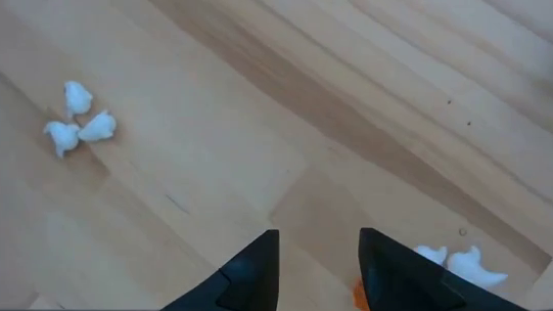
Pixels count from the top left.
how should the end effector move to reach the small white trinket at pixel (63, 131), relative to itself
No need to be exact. 167mm left / 10mm up / 130mm forward.
